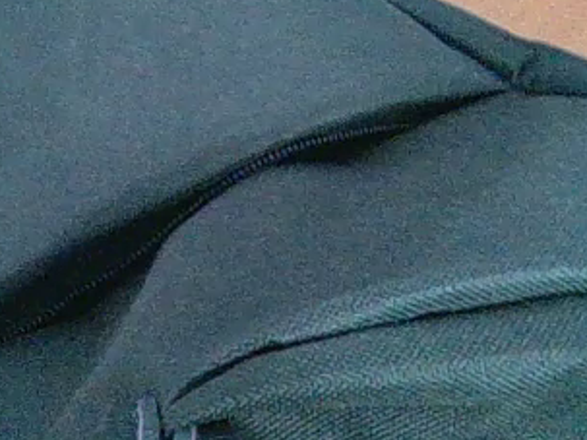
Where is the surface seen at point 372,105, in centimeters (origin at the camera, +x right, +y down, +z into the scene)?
(2.8, -4.2, 28.1)

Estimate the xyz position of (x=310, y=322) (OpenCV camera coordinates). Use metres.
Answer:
(0.002, 0.015, 0.112)

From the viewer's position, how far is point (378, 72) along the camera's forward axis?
0.294 m

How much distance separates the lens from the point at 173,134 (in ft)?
0.917

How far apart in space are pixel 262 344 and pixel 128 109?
19.6 centimetres

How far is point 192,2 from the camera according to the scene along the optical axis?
312mm

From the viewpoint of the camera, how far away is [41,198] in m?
0.263

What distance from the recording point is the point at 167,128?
281 millimetres

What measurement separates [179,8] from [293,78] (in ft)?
0.199

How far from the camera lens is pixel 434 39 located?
0.313 metres

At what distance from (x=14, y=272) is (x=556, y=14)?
0.332 metres

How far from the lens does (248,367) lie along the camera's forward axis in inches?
4.12

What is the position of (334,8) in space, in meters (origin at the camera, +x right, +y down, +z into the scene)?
(0.016, -0.087, 0.315)

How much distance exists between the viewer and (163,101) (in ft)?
0.942

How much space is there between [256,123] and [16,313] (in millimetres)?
110

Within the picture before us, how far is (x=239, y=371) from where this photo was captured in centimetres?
10.4
